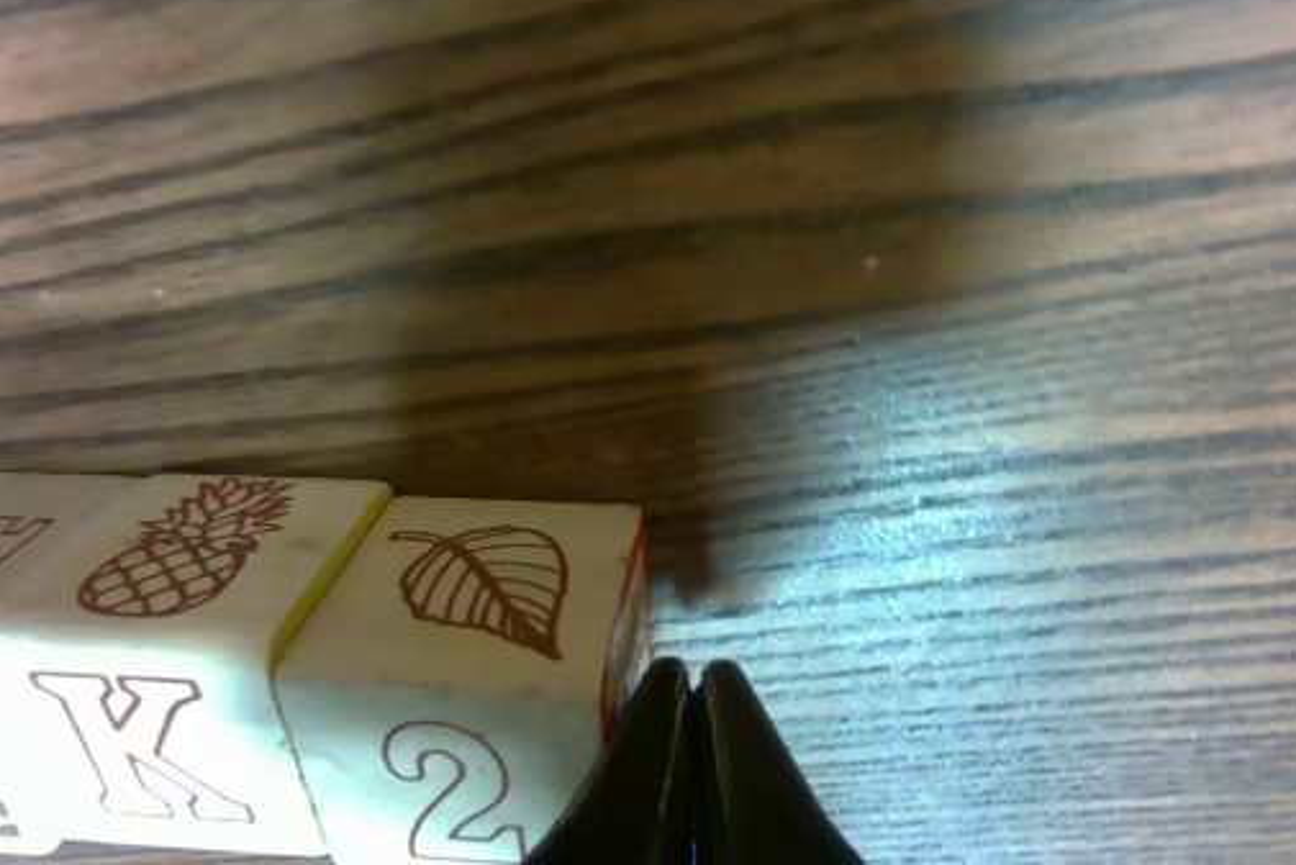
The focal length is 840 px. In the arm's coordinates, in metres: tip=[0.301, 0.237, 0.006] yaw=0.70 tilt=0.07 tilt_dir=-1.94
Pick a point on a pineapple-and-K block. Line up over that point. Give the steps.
Pineapple-and-K block: at (162, 635)
Going straight down, the gripper lands at: (692, 626)
Error right in the picture ≈ -0.049 m
Error up in the picture ≈ 0.018 m
Picture right, in the arm's axes = (cos(yaw), sin(yaw)) = (cos(0.70), sin(0.70)) = (0.765, 0.644)
Picture up, in the arm's axes = (-sin(yaw), cos(yaw)) = (-0.644, 0.765)
Move = error right × picture right + error up × picture up = -0.049 × (0.765, 0.644) + 0.018 × (-0.644, 0.765) = (-0.049, -0.018) m
New position = tip + move = (0.301, 0.237) + (-0.049, -0.018) = (0.252, 0.219) m
Length of the move = √((-0.049)² + (-0.018)²) = 0.052 m
Lined up to begin with (within 0.02 m)? 0.052 ≥ 0.02, so no
